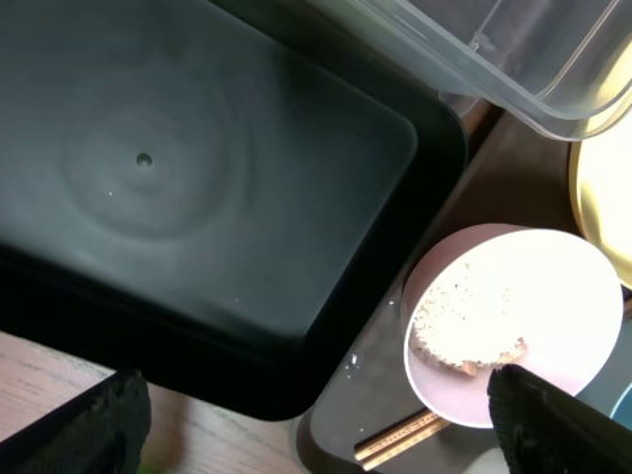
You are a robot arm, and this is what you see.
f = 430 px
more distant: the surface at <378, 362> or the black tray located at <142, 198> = the surface at <378, 362>
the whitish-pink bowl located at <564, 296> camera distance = 247 mm
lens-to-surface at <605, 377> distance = 264 mm
